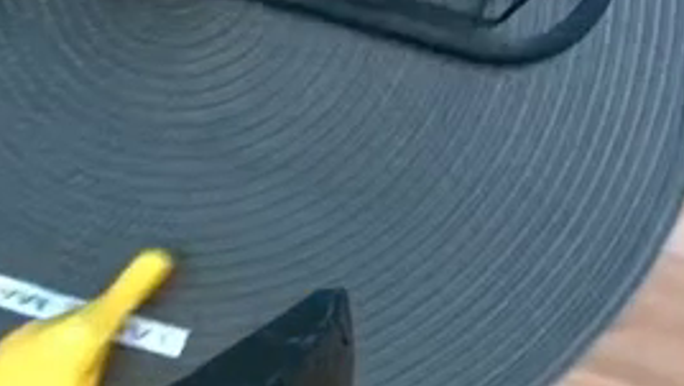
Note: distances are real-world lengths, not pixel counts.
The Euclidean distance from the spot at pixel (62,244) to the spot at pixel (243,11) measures 0.098 m.
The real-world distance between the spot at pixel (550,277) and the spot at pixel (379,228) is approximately 0.060 m.
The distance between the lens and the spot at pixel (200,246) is 0.289 m.
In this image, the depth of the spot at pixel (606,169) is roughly 0.273 m.
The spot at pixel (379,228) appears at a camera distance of 0.282 m.
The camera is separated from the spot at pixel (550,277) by 0.275 m.
